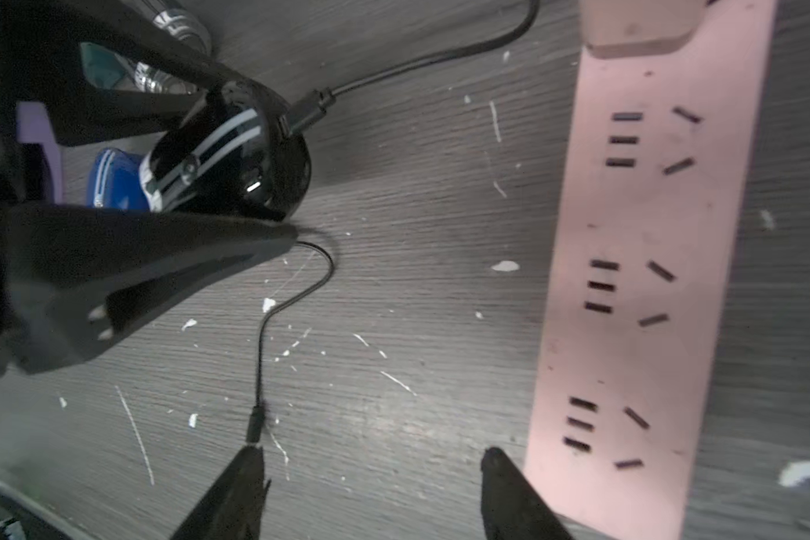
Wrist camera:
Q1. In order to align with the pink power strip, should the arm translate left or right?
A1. Right

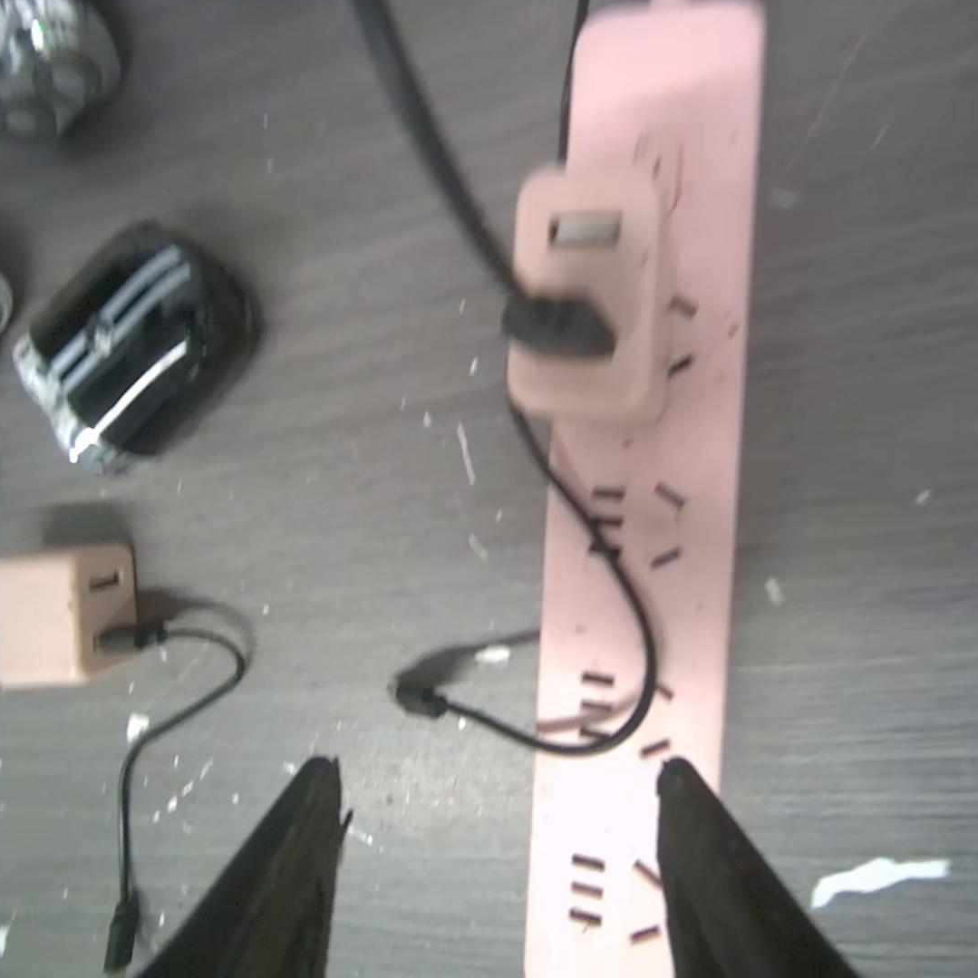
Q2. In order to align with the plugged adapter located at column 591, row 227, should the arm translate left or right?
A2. Right

